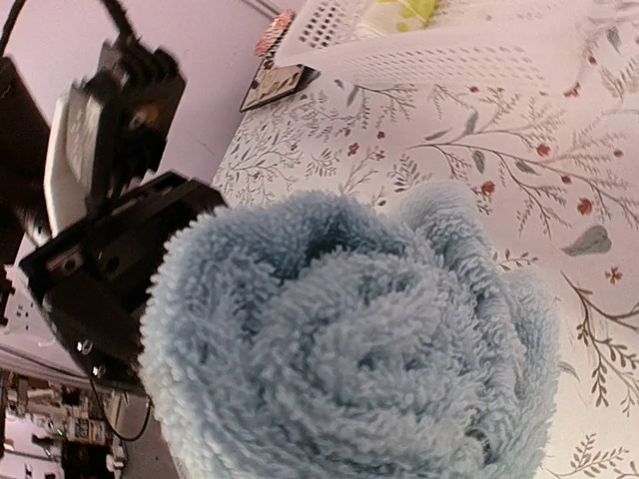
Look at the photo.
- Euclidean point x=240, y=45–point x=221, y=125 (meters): 0.196
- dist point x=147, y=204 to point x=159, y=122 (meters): 0.040
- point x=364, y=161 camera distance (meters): 0.349
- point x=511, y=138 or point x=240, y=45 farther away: point x=240, y=45
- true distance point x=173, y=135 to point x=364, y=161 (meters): 0.513
